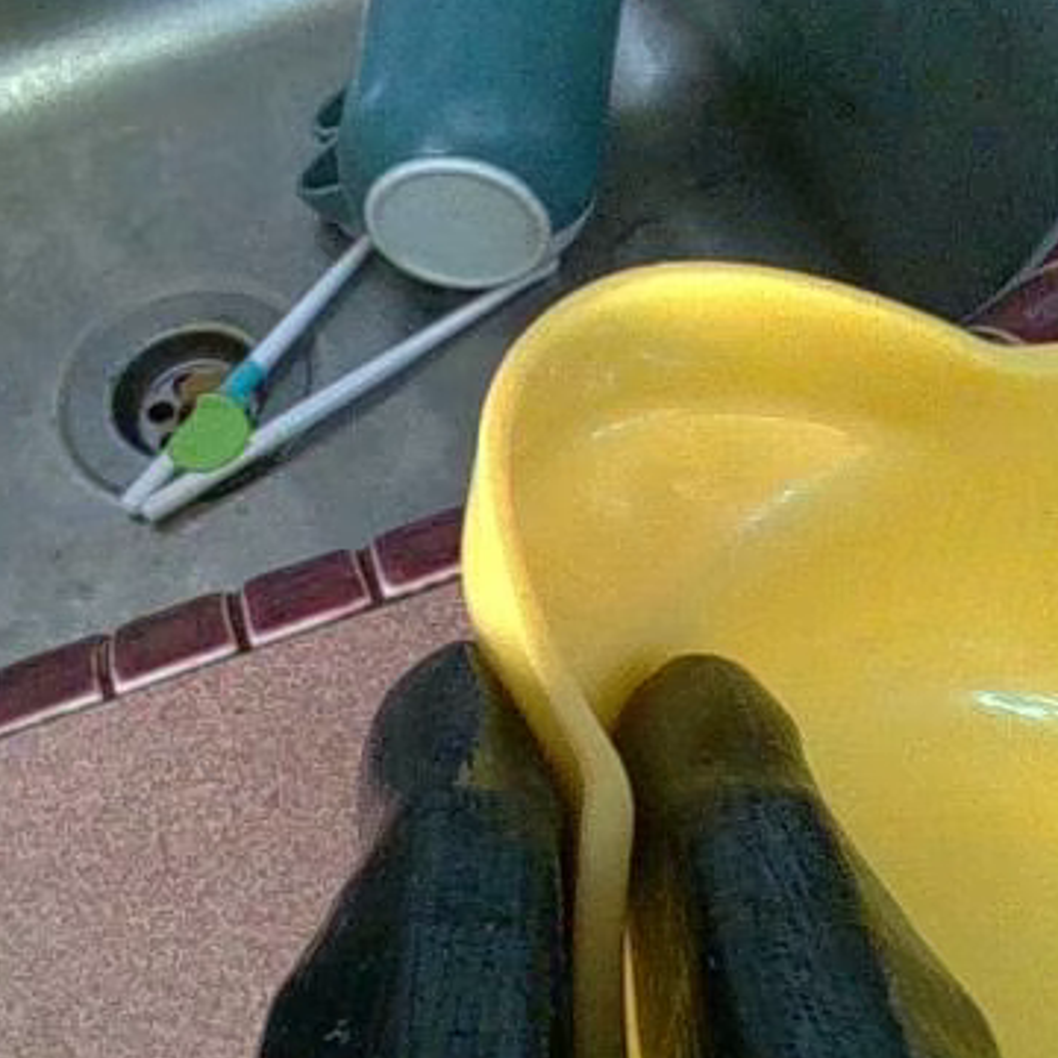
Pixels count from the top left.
To push the drain away from the blue mug, should I put my hand on the left or right side of the drain, as seen from the camera? Format: JSON -> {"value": "right"}
Listing them left to right as the camera sees them, which should I name first, the drain or the blue mug? Format: JSON -> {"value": "the drain"}
If a waterline drawn on the image rose steadily from its bottom edge, which of the blue mug or the drain would it reach first? Format: JSON -> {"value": "the drain"}
